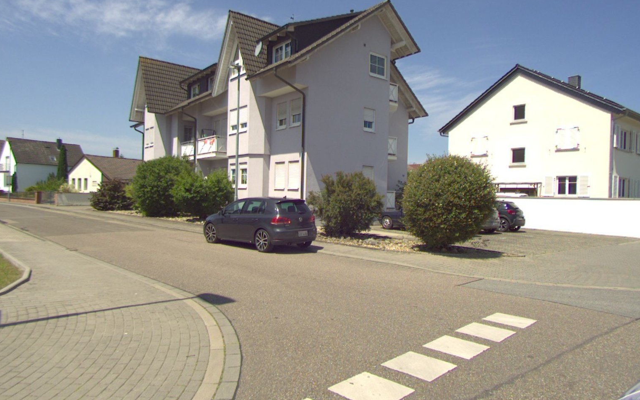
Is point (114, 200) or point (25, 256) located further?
point (114, 200)

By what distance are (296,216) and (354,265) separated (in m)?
2.48

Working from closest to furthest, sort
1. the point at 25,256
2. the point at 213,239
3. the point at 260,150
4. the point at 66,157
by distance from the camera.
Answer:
the point at 25,256, the point at 213,239, the point at 260,150, the point at 66,157

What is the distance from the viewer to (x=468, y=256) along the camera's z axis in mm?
11185

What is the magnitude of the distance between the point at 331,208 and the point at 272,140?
25.7 ft

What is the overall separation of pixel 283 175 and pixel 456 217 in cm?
1103

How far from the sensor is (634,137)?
1082 inches

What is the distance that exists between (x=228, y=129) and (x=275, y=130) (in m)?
3.27

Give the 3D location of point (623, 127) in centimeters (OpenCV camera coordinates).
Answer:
(1766, -407, 2563)

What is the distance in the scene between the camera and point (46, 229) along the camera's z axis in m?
15.3

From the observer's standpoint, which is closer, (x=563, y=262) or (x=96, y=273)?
(x=96, y=273)

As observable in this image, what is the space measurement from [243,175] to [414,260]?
13.2 m

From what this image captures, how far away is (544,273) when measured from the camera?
9.27 metres

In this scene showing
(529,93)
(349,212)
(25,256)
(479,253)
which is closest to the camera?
(25,256)

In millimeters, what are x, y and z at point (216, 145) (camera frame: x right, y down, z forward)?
(-6020, -3009, 23769)

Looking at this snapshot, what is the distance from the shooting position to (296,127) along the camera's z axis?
767 inches

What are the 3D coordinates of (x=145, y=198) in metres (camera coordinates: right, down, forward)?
(-9.67, -0.09, 22.47)

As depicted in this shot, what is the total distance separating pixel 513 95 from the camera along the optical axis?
96.3 feet

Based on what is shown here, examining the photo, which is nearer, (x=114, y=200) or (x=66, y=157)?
(x=114, y=200)

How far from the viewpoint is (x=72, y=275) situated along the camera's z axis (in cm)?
708

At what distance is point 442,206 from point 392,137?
41.0ft

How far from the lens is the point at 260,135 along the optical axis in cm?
2081

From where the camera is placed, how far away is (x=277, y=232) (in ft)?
36.2
